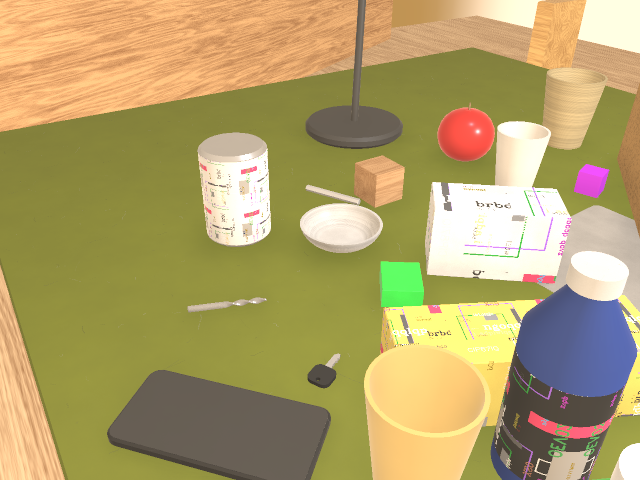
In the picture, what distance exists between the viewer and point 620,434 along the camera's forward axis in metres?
0.432

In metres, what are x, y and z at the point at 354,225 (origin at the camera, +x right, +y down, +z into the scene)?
(0.040, -0.017, 0.680)

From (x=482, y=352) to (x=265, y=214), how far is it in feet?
1.033

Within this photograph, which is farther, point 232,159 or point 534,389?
point 232,159

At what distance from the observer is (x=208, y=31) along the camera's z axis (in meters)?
3.350

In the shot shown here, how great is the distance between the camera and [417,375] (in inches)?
14.89

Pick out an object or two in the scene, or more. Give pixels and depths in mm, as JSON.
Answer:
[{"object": "cube", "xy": [378, 181], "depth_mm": 713}]

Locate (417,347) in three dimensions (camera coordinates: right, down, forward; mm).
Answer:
(62, 68, 369)

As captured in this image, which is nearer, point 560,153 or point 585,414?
point 585,414

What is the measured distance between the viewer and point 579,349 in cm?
32.3

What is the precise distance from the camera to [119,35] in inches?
111.70

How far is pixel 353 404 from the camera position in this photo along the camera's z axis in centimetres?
45.6

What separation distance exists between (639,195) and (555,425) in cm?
46.2

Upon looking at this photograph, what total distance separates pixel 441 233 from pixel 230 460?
0.299 meters

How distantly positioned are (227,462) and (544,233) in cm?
36.3

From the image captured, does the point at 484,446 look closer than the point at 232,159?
Yes

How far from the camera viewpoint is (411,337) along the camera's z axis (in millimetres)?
423

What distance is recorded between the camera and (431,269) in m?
0.601
